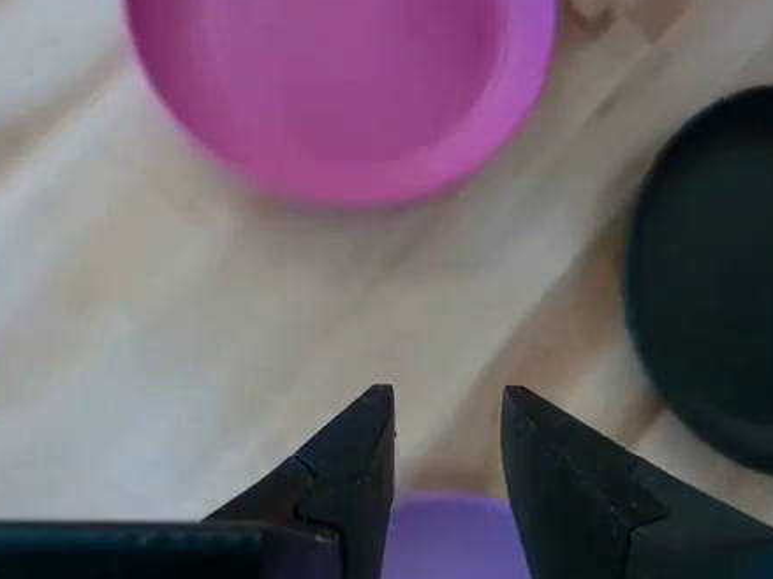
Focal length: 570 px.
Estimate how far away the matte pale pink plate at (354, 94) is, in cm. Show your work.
True span ≈ 16.7 cm
Edges: (162, 100), (534, 100)
Span in pixels = 534 - 162 = 372 px
Distance from the camera = focal length × true span / span in pixels = 570 × 16.7 / 372 = 25.6 cm
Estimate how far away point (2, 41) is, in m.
0.259
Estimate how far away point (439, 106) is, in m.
0.281
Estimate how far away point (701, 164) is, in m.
0.291
